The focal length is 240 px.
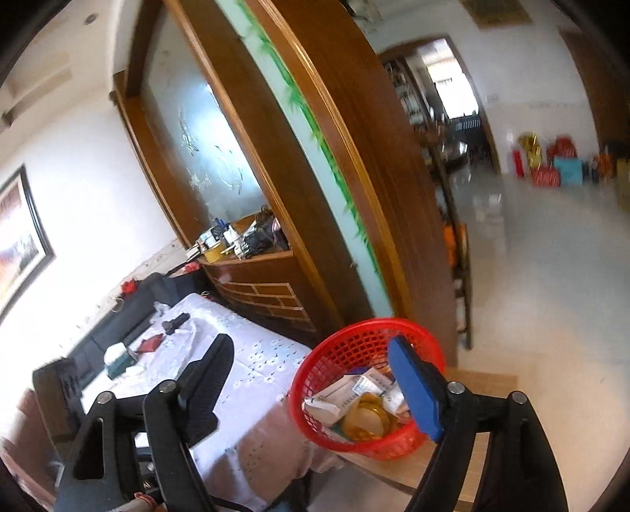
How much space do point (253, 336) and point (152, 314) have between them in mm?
1529

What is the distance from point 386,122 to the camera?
408mm

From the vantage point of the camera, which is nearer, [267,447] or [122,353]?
[267,447]

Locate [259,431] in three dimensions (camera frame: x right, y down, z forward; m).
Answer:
(-0.085, 0.263, 0.333)

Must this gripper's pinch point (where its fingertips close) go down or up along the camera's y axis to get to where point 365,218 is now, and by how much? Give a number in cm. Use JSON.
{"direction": "up", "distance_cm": 13.3}

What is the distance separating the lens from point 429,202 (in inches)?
21.34

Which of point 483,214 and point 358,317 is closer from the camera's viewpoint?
point 358,317

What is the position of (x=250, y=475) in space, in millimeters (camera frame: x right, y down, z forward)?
(-104, 348, 298)

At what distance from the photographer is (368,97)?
368 mm

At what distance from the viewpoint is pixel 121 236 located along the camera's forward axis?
5.228 ft

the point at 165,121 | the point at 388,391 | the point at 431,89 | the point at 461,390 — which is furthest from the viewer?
the point at 431,89

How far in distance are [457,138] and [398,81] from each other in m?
1.46

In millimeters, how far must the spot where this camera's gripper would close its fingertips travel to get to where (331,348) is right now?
268

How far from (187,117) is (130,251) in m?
1.39

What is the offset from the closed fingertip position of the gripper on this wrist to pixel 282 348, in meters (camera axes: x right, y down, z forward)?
(-0.057, 0.115, 0.335)

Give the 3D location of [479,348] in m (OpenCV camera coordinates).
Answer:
(0.863, 0.387, 0.970)

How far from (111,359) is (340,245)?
0.97m

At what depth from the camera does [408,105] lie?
10.203 feet

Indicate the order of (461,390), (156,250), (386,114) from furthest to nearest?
(156,250) → (386,114) → (461,390)

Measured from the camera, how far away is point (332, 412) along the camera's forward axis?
27.9 cm

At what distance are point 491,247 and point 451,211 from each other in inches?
51.98

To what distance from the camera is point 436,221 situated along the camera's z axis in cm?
57.6

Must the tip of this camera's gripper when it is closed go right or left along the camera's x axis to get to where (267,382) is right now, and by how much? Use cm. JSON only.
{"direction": "left", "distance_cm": 7.8}

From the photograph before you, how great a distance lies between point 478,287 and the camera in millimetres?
1313

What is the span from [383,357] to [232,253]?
771 mm

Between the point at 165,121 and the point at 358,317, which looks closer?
the point at 358,317

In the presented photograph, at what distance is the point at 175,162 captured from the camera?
1.23 m
